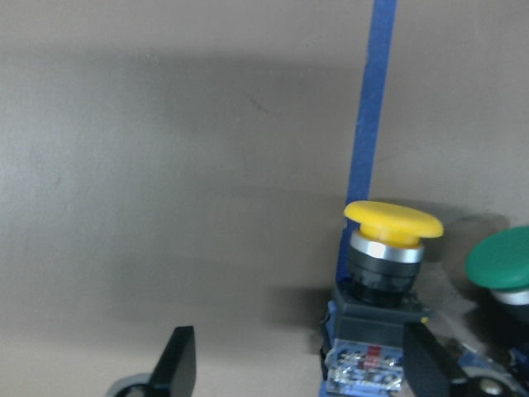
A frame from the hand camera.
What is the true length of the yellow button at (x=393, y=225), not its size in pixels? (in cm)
That's around 3.8 cm.
